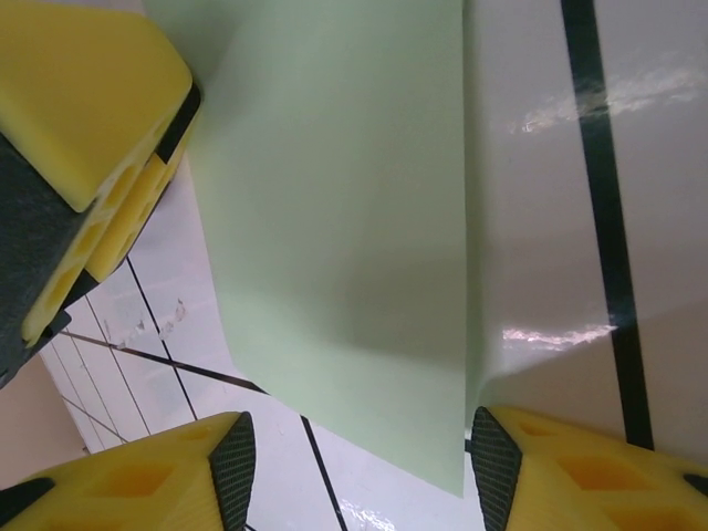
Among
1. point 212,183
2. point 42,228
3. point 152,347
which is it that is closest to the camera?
point 42,228

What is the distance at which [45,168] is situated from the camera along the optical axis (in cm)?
6.5

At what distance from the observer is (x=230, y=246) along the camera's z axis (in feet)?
0.46

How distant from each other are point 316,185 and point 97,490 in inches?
2.82

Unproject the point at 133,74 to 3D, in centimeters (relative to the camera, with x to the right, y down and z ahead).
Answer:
(-4.0, -3.6, 7.9)

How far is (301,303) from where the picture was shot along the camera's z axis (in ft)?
0.41

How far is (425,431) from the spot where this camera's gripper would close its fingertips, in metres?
0.03

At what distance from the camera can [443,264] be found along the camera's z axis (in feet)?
0.29

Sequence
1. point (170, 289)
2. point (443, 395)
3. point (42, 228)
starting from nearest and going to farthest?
point (42, 228) < point (443, 395) < point (170, 289)

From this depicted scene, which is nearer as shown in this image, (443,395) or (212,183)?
(443,395)

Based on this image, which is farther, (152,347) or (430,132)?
(152,347)

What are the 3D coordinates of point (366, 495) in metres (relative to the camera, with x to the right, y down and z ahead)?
(0.004, 0.073, 0.141)

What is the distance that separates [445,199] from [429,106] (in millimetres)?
17

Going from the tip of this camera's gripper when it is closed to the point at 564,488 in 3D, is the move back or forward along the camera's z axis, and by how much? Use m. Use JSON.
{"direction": "back", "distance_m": 0.033}

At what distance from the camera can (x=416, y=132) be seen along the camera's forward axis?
3.17 inches

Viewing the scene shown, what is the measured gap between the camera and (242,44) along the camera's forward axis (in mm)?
102

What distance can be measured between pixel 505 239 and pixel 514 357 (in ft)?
0.08

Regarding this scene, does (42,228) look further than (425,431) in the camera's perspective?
No

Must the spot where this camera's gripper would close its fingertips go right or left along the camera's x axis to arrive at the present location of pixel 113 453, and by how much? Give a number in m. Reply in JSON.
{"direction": "left", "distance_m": 0.042}

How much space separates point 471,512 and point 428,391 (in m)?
0.04

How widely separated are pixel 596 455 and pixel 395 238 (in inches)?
2.09

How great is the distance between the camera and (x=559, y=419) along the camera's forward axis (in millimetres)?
83

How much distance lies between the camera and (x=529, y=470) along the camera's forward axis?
65 mm

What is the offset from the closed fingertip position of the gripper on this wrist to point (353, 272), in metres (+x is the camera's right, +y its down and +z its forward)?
(-0.002, -0.034, 0.013)

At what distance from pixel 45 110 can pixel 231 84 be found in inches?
2.05

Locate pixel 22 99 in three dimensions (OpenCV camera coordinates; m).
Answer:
(-0.048, -0.025, 0.063)

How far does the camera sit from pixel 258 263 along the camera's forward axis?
0.13 m
